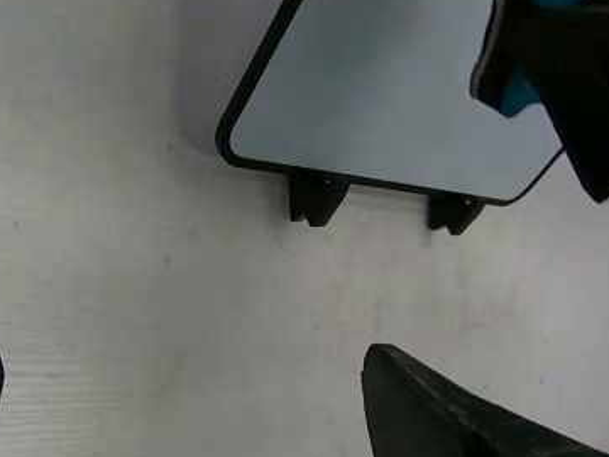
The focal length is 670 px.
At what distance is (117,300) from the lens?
0.999ft

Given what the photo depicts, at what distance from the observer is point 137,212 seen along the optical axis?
312 mm

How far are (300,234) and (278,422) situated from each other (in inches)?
4.40

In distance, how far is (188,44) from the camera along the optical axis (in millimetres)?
333

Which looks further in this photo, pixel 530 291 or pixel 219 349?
pixel 530 291

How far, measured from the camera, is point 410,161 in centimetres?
41.0

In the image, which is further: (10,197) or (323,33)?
(323,33)

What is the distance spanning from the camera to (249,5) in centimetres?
36.1

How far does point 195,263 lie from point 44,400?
10.3cm

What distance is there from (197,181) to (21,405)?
139 millimetres

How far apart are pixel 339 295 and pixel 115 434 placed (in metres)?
0.172

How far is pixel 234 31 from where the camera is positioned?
1.163ft

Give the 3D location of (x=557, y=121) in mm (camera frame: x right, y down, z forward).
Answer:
(92, -39, 266)

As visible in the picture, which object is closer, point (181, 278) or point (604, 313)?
point (181, 278)

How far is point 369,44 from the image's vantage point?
32.6 centimetres

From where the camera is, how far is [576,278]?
682mm

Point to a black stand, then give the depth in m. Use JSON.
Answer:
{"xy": [317, 195], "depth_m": 0.367}

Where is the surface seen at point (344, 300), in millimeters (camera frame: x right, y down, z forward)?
(24, 46, 428)
